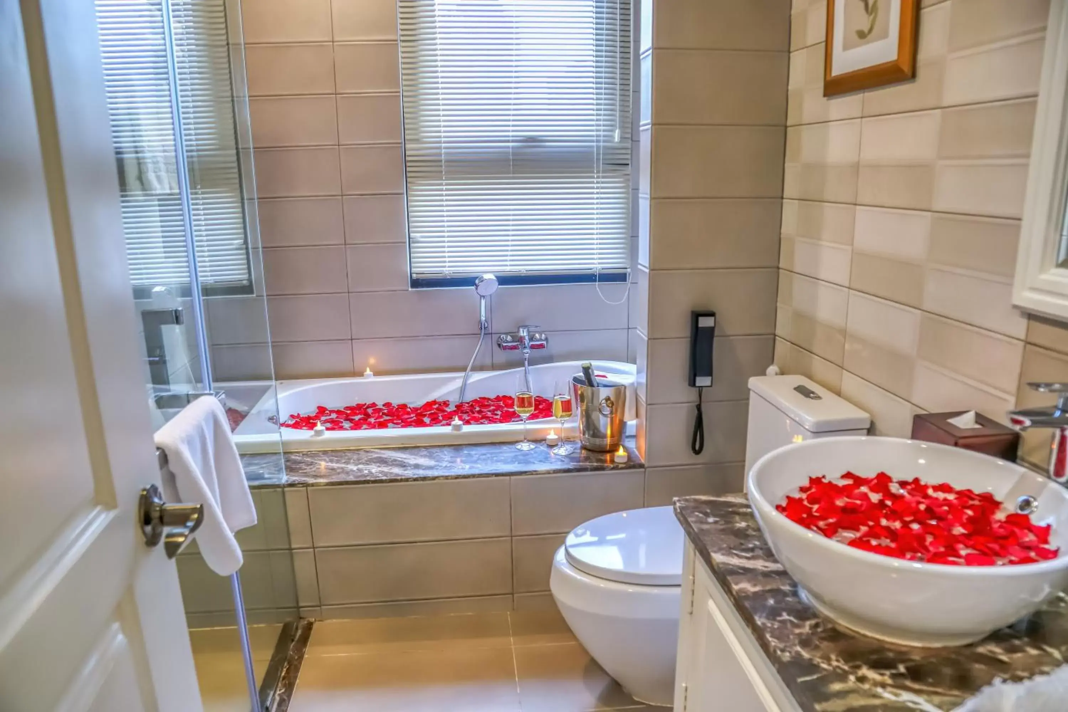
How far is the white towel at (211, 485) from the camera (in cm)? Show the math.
Endpoints: (182, 410), (235, 572)
Actual span ≈ 35.1 cm
Span in the image = √((235 − 182)² + (572 − 410)²) = 170 px
Focal length ≈ 720 px
Distance from the camera = focal length × actual span / span in the image = 720 × 35.1 / 170 = 148.7 cm
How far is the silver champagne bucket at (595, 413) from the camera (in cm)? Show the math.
Endpoints: (598, 376), (599, 452)
Actual span ≈ 25.4 cm
Span in the image = √((599 − 598)² + (452 − 376)²) = 76 px
Distance from the camera = focal length × actual span / span in the image = 720 × 25.4 / 76 = 240.6 cm
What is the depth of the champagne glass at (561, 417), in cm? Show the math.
Endpoints: (563, 393), (562, 455)
Actual span ≈ 21.3 cm
Span in the image = √((563 − 562)² + (455 − 393)²) = 62 px
Distance from the camera = focal length × actual span / span in the image = 720 × 21.3 / 62 = 247.4 cm
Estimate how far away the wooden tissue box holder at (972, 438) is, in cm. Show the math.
Endpoints: (912, 418), (1019, 442)
Actual span ≈ 19.0 cm
Span in the image = √((1019 − 912)² + (442 − 418)²) = 110 px
Distance from the camera = focal length × actual span / span in the image = 720 × 19.0 / 110 = 124.4 cm
